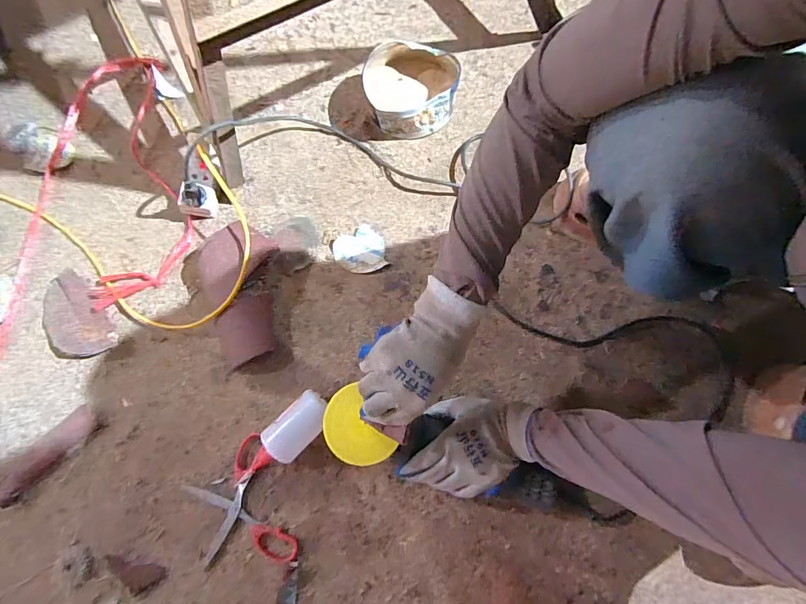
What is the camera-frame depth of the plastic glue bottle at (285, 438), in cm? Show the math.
Edge pixels: (234, 478), (326, 404)
Real size across the line of sight ≈ 15.9 cm
Size in pixels = √((326 − 234)² + (478 − 404)²) = 118 px
Focal length ≈ 420 px
Distance = focal length × real size / size in pixels = 420 × 15.9 / 118 = 56.6 cm
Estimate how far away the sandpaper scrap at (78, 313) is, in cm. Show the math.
Edge pixels: (70, 268), (70, 358)
Real size across the line of sight ≈ 13.5 cm
Size in pixels = 358 − 268 = 90 px
Distance = focal length × real size / size in pixels = 420 × 13.5 / 90 = 63.0 cm
